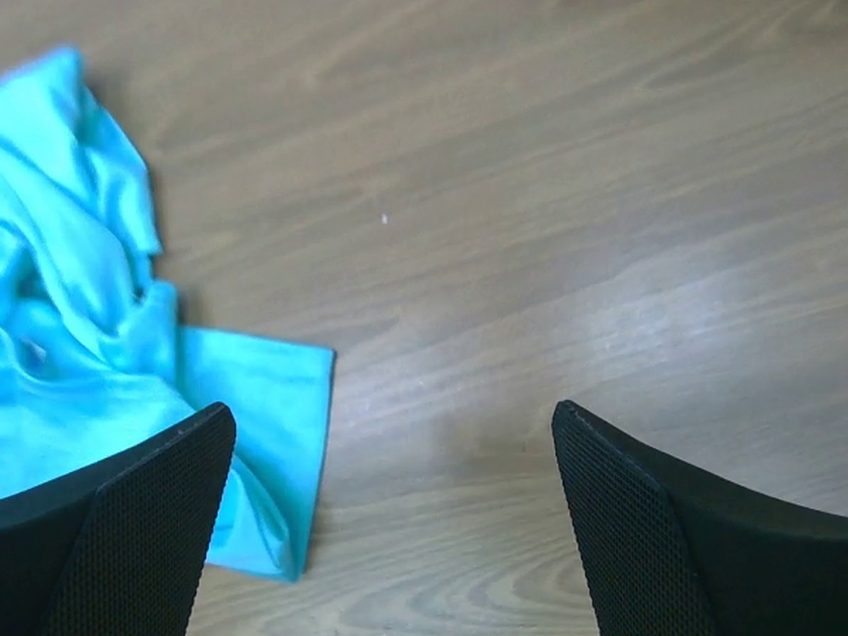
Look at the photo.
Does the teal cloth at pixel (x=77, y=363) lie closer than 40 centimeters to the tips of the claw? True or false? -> True.
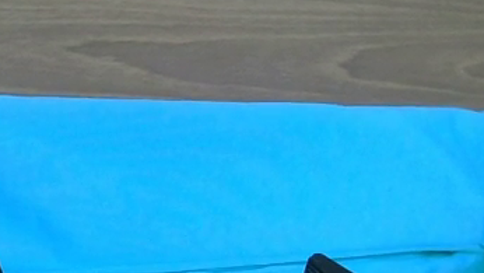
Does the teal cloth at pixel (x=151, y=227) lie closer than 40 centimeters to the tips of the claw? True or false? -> True.
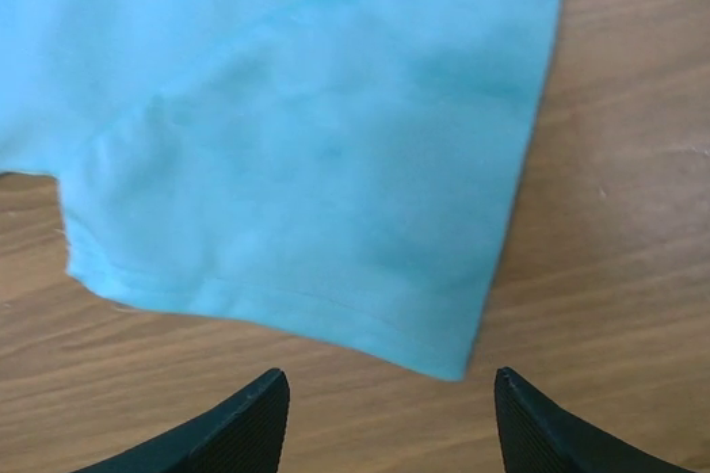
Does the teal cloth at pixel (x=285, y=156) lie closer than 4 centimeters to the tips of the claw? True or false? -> False.
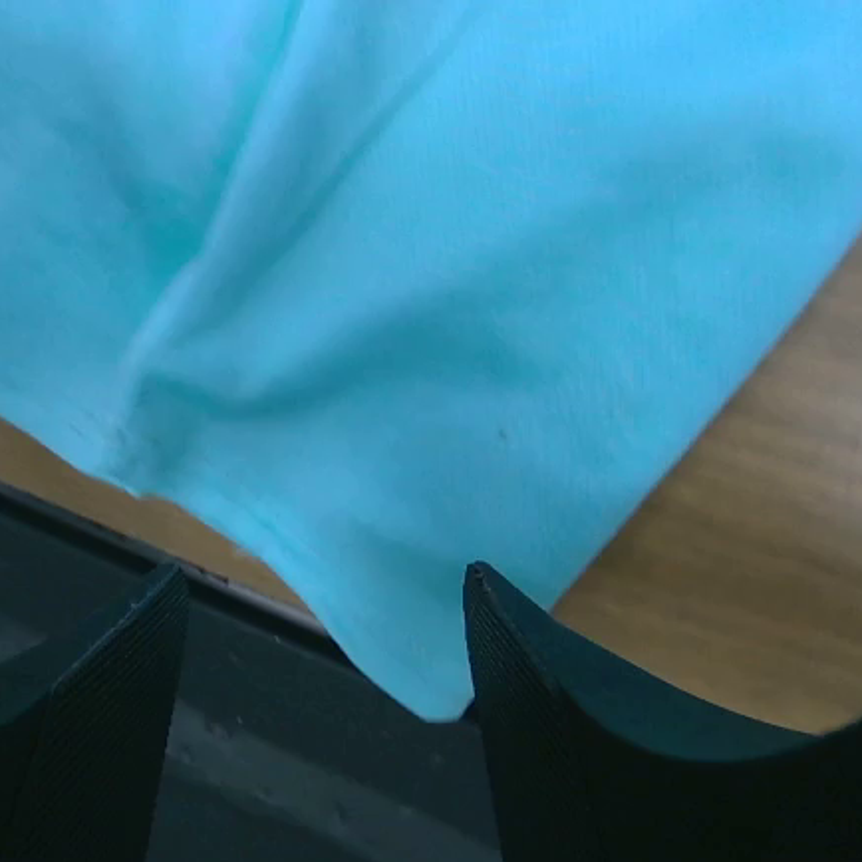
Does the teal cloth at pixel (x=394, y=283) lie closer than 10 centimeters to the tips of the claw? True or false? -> True.
